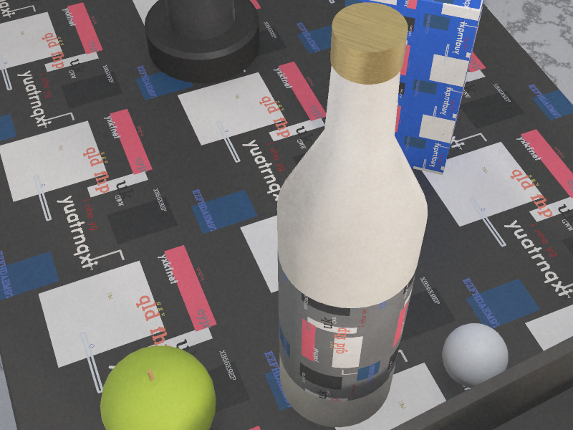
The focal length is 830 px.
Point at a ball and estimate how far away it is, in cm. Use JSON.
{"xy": [474, 354], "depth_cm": 53.0}
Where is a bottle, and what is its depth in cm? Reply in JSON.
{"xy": [349, 232], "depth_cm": 38.5}
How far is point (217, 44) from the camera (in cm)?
72.0
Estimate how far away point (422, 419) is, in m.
0.466
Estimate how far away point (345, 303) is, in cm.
42.0
